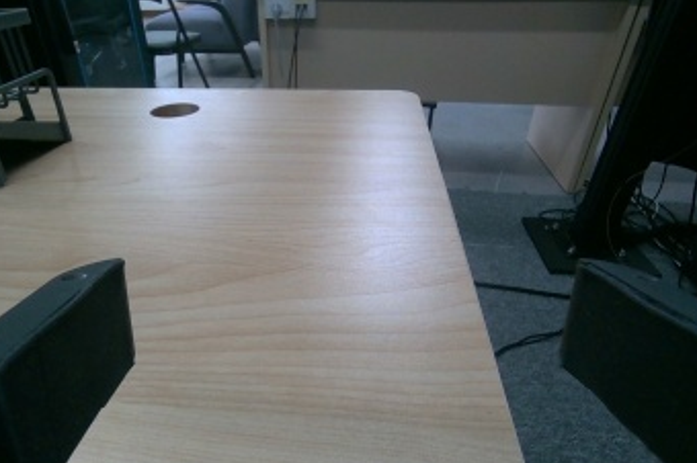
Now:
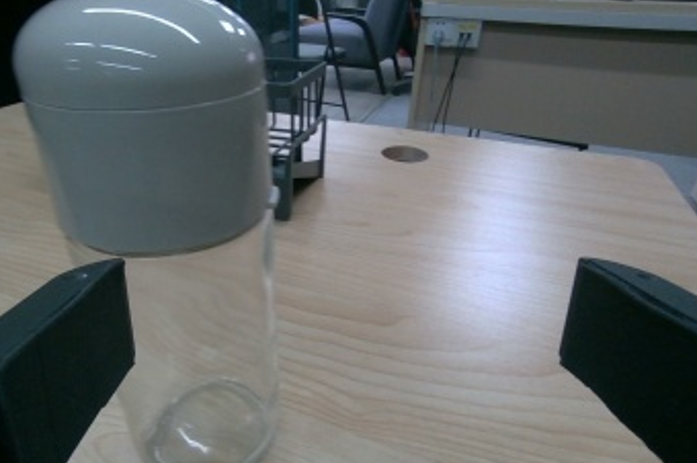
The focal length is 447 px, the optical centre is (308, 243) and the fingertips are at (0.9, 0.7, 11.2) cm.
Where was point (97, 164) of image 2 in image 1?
out of view
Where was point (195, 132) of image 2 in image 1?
out of view
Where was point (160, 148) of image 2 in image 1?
out of view
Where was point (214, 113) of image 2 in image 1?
out of view
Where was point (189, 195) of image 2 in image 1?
out of view
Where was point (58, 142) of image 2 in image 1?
out of view
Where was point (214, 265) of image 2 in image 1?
out of view
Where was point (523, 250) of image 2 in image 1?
[248, 180]
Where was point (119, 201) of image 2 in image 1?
out of view
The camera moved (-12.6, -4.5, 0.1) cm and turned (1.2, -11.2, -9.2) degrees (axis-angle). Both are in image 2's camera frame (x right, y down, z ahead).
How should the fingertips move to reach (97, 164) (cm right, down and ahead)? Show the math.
Same point in image 1: out of view, so can't triangulate
Depth by eye ≈ 12.0 cm
Right of the camera = (x - centre x) * depth / focal length = (97 - 308) * 12.0 / 447 = -5.7 cm
Down from the camera = (y - centre y) * depth / focal length = (164 - 243) * 12.0 / 447 = -2.1 cm
From the fingertips = (right, down, depth) - fingertips = (-5.7, -2.1, 12.0) - (0.9, 0.7, 11.2) = (-6.6, -2.8, 0.8) cm
Is that point where the fingertips would close? no
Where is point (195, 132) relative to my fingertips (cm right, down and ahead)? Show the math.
Same point in image 1: out of view, so can't triangulate
Depth by eye ≈ 12.2 cm
Right of the camera = (x - centre x) * depth / focal length = (195 - 308) * 12.2 / 447 = -3.1 cm
Down from the camera = (y - centre y) * depth / focal length = (132 - 243) * 12.2 / 447 = -3.0 cm
From the fingertips = (right, down, depth) - fingertips = (-3.1, -3.0, 12.2) - (0.9, 0.7, 11.2) = (-4.0, -3.7, 1.0) cm
Is that point where the fingertips would close? no
